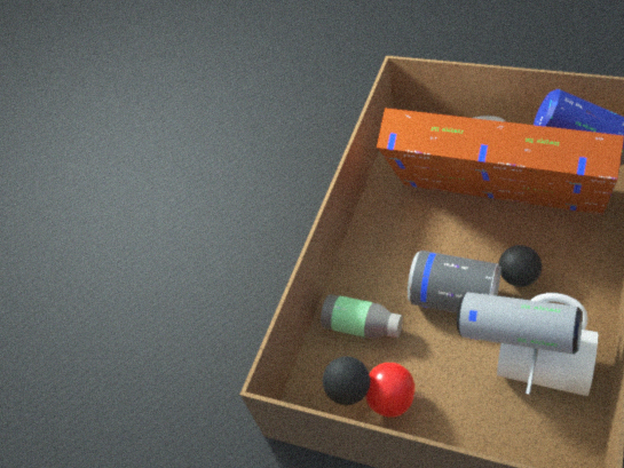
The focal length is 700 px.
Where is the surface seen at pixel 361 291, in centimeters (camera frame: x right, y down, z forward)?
(7.0, 8.1, 98.6)

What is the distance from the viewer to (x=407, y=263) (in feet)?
3.284

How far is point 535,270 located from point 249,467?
0.440m

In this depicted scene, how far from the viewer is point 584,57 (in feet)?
3.957

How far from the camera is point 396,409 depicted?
827 mm

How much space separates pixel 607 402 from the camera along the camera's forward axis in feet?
2.719

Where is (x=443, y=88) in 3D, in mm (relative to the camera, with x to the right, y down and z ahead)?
(213, -235, 1119)

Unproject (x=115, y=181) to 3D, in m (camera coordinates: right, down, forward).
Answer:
(-0.338, -0.091, 1.214)

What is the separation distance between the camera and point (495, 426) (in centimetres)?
83.5

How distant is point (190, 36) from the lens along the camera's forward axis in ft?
4.741

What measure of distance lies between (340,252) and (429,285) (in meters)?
0.180

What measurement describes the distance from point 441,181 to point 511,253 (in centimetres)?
15.9

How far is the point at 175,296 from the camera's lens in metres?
1.040

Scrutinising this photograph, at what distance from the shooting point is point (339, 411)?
88.2 cm

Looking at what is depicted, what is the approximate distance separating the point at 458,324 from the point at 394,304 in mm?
169

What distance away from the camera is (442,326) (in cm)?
92.9
